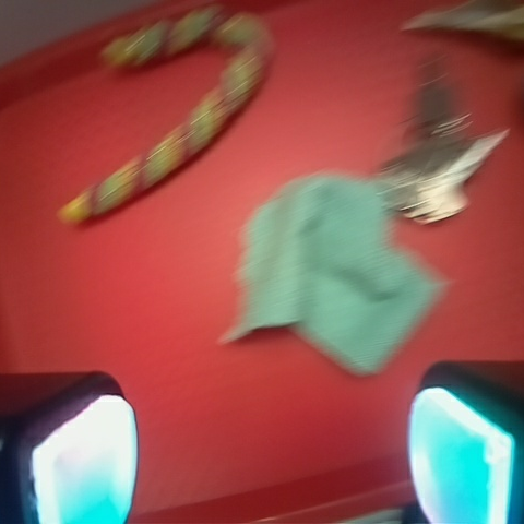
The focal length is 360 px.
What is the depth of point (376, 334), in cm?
18.4
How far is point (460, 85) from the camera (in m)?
0.20
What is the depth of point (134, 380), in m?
0.20
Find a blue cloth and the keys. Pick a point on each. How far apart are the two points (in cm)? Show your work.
Blue cloth: at (333, 270), depth ≈ 18.8 cm
Keys: at (438, 174), depth ≈ 19.4 cm
Gap across the image ≈ 7.9 cm
Depth gap = 19.4 - 18.8 = 0.6 cm
Straight-line distance = √(gap across the image² + depth gap²) = √(7.9² + 0.6²) = 7.9 cm
